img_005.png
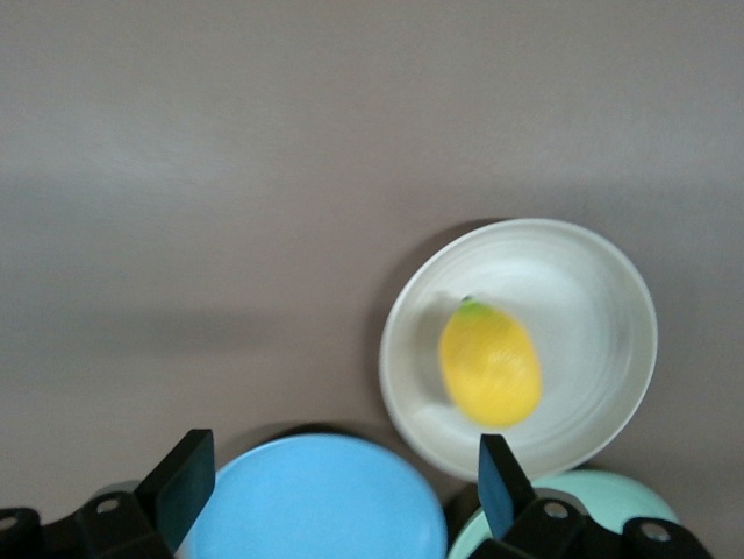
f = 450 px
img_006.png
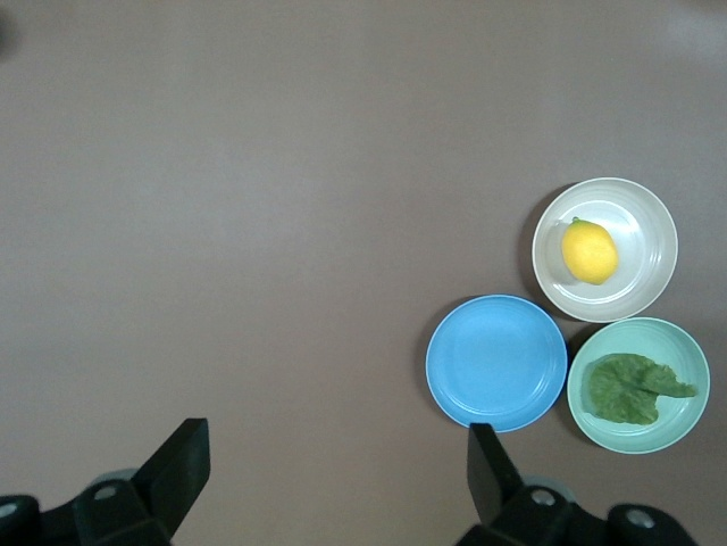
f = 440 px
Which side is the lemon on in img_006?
right

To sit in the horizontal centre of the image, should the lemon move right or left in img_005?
left

